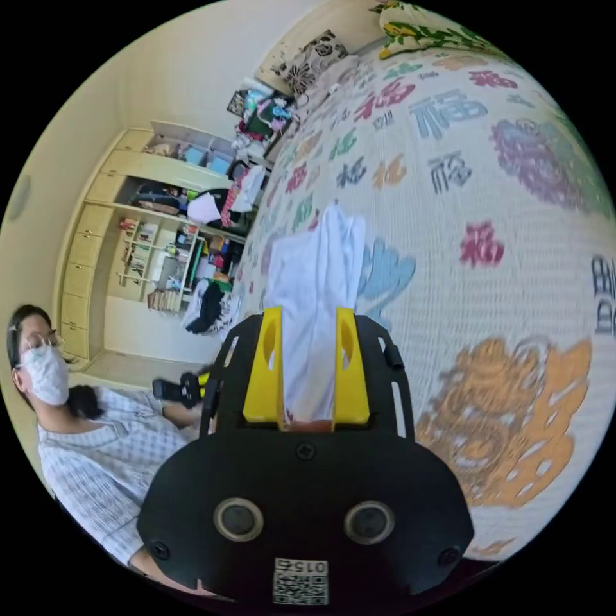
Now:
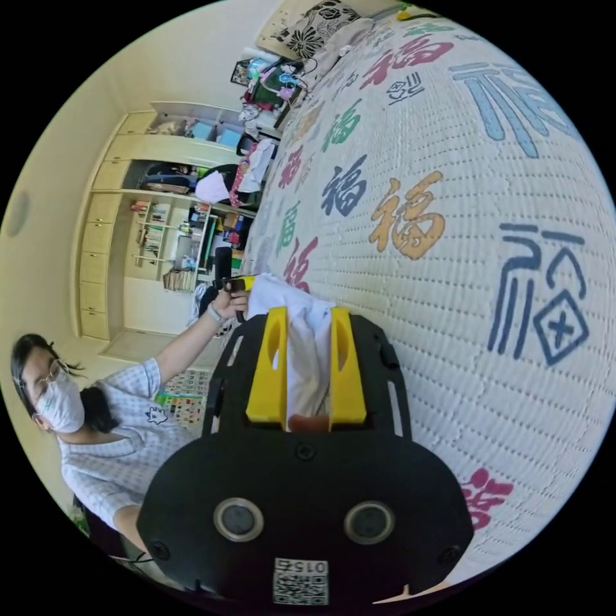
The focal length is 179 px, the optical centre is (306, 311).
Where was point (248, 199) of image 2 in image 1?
[238, 220]
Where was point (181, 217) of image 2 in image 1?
[167, 239]
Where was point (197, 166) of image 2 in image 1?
[188, 189]
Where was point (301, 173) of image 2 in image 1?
[310, 178]
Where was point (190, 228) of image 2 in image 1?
[177, 249]
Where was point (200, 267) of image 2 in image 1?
[185, 287]
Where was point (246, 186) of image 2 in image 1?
[239, 206]
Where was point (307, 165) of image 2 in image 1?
[315, 172]
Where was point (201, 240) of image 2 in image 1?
[187, 261]
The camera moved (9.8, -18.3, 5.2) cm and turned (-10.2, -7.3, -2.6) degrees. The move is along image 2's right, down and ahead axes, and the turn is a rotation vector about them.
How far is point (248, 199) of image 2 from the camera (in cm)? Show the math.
Match in image 1: (238, 220)
Lens distortion: too large to triangulate
Estimated depth ≈ 136.0 cm
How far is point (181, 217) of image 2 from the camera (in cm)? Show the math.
Match in image 1: (167, 239)
Lens distortion: too large to triangulate
Estimated depth ≈ 224.7 cm
